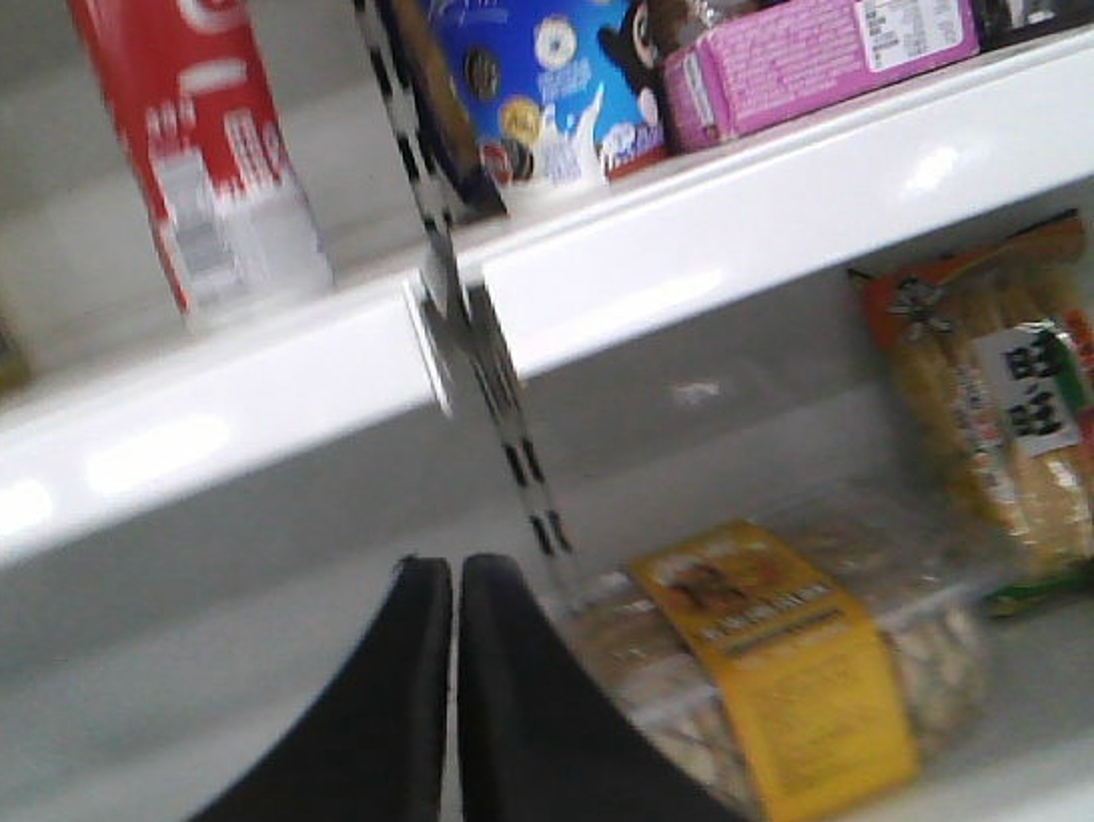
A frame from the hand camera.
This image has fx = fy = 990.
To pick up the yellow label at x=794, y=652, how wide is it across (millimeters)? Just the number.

70

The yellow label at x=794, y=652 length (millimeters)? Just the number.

148

